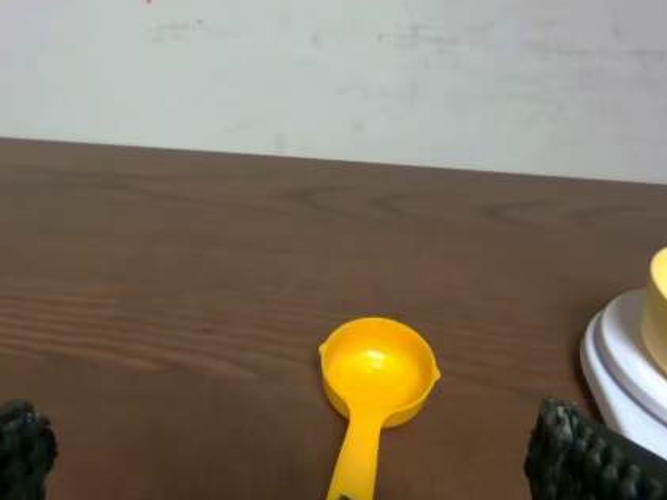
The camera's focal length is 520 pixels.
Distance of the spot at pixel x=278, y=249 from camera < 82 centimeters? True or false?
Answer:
True
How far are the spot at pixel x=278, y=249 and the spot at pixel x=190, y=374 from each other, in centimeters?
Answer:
15.6 centimeters
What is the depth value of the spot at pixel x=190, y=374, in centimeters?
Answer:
31.4 centimeters
